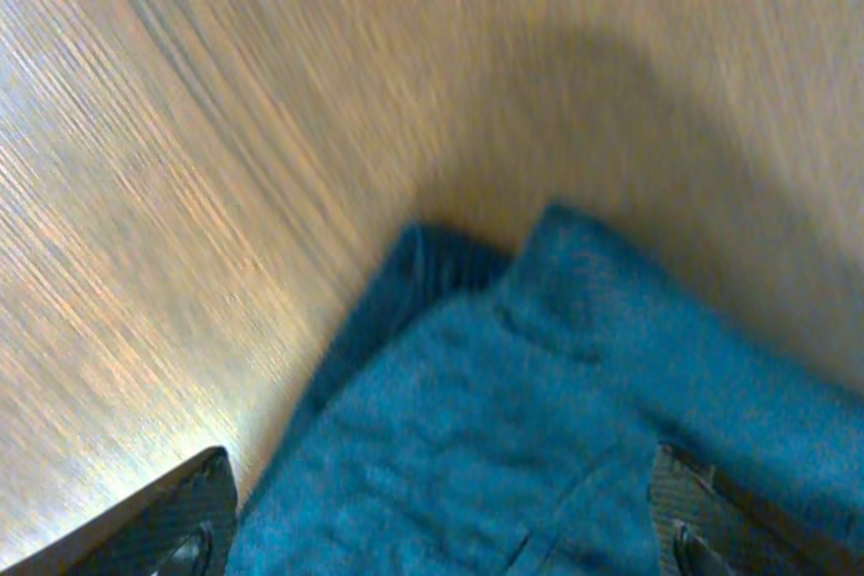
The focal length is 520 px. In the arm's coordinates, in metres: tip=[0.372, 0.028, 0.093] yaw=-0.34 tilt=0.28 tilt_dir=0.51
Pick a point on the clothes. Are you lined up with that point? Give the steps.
Clothes: pixel (605, 418)
Going straight down, the gripper lands at: (392, 312)
Gap right in the image: about 0.090 m
Gap up in the image: about -0.052 m
Image right, in the arm's axes = (cos(yaw), sin(yaw)) = (cos(-0.34), sin(-0.34)) = (0.943, -0.333)
Image up, in the arm's axes = (-sin(yaw), cos(yaw)) = (0.333, 0.943)
Move = gap right * image right + gap up * image up = 0.090 * (0.943, -0.333) + (-0.052) * (0.333, 0.943) = (0.068, -0.079) m
Target = tip + move = (0.372, 0.028) + (0.068, -0.079) = (0.440, -0.051) m
Distance to move = sqrt(0.068^2 + (-0.079)^2) = 0.104 m
Lined up (within 0.02 m)? 0.104 >= 0.02, so no
